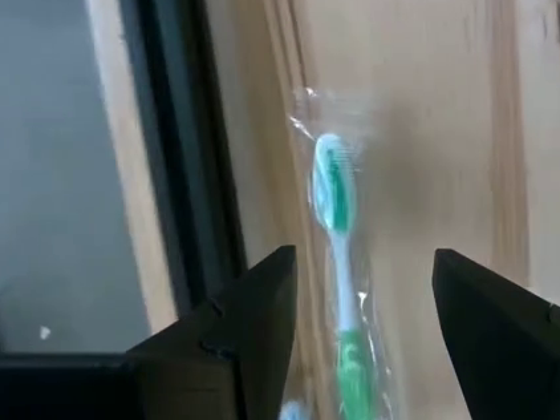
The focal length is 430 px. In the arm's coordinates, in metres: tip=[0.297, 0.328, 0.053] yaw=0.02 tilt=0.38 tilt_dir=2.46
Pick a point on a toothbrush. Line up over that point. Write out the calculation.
Toothbrush: pixel (335, 194)
Where the gripper would land: (393, 246)
Offset right in the image ≈ -0.018 m
Offset up in the image ≈ 0.017 m
Image right, in the arm's axes = (cos(yaw), sin(yaw)) = (cos(0.02), sin(0.02)) = (1.000, 0.020)
Image up, in the arm's axes = (-sin(yaw), cos(yaw)) = (-0.020, 1.000)
Move = offset right × image right + offset up × image up = -0.018 × (1.000, 0.020) + 0.017 × (-0.020, 1.000) = (-0.018, 0.017) m
New position = tip + move = (0.297, 0.328) + (-0.018, 0.017) = (0.279, 0.345) m
Length of the move = √((-0.018)² + 0.017²) = 0.025 m
Lined up before moving (within 0.02 m)? 0.025 ≥ 0.02, so no
